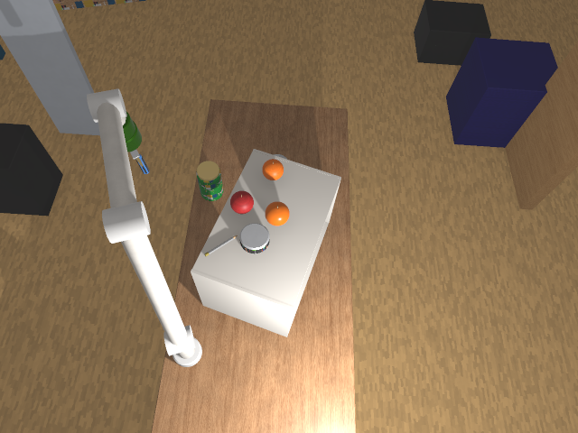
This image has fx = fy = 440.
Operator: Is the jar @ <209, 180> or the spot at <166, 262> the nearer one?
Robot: The jar @ <209, 180>.
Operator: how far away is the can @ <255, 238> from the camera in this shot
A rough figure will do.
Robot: 1.3 metres.
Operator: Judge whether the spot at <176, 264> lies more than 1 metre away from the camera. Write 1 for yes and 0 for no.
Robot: 1
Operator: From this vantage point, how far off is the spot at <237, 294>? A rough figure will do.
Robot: 1.3 metres.
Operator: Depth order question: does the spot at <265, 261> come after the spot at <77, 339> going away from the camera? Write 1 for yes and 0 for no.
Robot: 0
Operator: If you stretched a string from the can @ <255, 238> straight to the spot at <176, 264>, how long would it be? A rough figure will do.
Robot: 1.2 metres.
